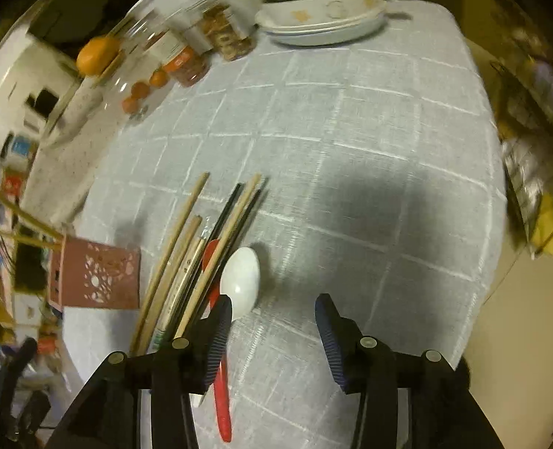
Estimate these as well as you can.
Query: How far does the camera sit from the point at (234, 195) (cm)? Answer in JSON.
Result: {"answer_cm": 19.2}
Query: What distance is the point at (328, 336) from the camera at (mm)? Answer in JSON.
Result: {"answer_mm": 83}
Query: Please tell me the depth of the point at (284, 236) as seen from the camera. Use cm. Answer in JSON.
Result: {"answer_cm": 16.8}
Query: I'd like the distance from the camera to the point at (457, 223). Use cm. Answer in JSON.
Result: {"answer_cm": 12.1}
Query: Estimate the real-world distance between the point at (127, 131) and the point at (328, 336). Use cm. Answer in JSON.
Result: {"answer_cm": 47.0}
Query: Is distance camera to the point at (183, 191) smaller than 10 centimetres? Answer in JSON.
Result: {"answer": false}
